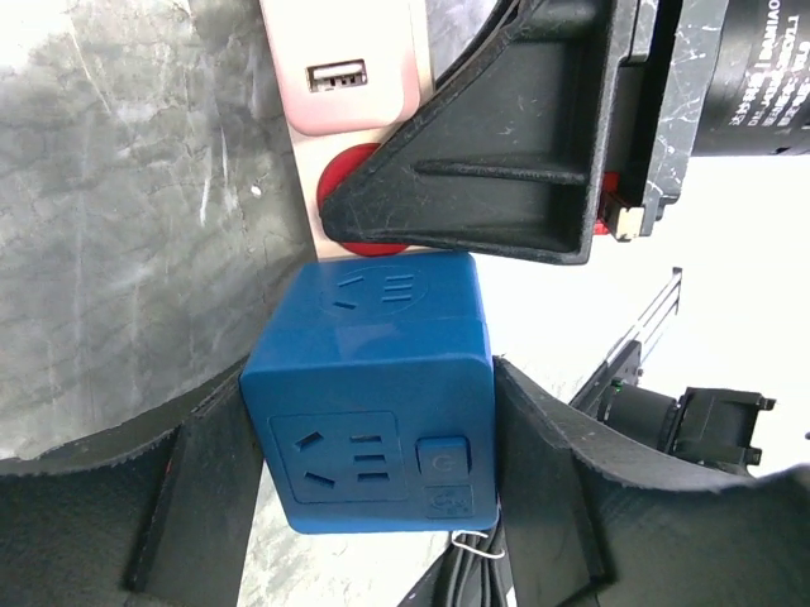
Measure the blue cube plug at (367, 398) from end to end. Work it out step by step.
True span ≈ 7.9 cm
Endpoints: (363, 259), (371, 532)
Apparent span = √((371 − 363)² + (532 − 259)²) = 273 px
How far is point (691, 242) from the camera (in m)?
0.66
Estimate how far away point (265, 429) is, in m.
0.12
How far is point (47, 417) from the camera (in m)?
0.14
